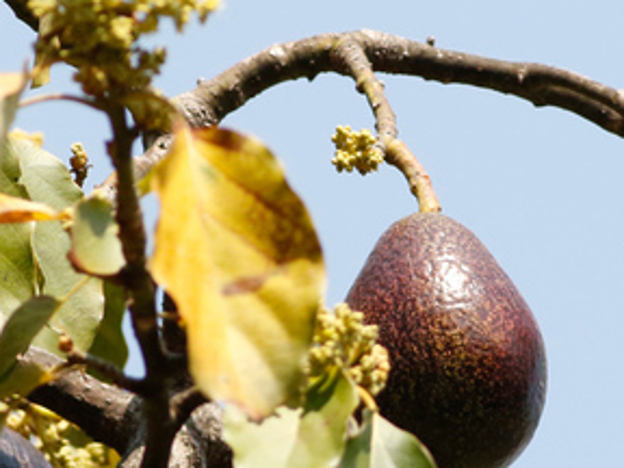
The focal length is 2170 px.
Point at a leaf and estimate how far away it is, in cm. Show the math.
Pixel: (237, 267)
Endpoints: (209, 131), (267, 412)
Size in pixels = sqrt((267 - 209)^2 + (412 - 131)^2) = 287 px
Physical size: about 8.8 cm
Depth = focal length * physical size / size in pixels = 2170 * 8.8 / 287 = 66.5 cm
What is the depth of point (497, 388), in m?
0.967
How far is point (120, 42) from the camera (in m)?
0.642
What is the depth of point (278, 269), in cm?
66.4
